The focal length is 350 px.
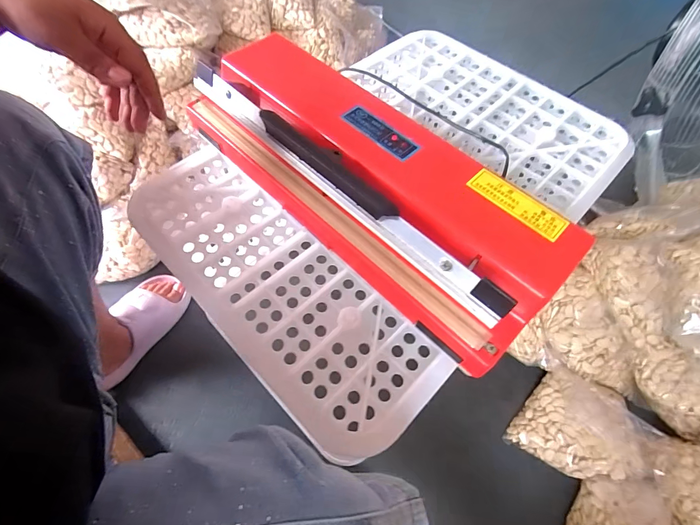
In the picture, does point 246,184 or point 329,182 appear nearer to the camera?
point 329,182

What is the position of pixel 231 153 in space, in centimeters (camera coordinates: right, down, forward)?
(-13.6, -12.4, 40.2)

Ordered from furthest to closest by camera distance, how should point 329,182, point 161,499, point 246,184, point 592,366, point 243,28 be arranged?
point 243,28 > point 592,366 > point 246,184 > point 329,182 > point 161,499

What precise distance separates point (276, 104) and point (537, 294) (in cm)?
32.3

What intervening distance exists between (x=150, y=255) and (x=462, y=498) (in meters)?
0.700

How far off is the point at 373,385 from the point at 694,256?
1.927 feet

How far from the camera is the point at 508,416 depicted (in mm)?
620

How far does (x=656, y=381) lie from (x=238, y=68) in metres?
0.769

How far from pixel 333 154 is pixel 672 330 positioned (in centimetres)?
57.4

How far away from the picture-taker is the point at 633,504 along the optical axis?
0.514 meters

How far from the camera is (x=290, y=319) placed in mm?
361

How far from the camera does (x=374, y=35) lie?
3.162 ft

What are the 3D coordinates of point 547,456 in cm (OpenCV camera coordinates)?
(31.7, 31.2, 57.2)

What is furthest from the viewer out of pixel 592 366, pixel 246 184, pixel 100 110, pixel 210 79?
pixel 100 110

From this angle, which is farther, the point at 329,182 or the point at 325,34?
the point at 325,34

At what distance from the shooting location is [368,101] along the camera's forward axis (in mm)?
380

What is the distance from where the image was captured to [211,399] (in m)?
0.595

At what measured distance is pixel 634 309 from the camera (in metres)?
0.549

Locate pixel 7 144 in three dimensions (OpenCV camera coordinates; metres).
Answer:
(-0.336, -0.116, 0.344)

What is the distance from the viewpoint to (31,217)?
1.151ft

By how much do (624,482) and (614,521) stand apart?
6.1cm

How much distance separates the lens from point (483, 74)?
23.24 inches

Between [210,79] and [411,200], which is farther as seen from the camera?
[210,79]
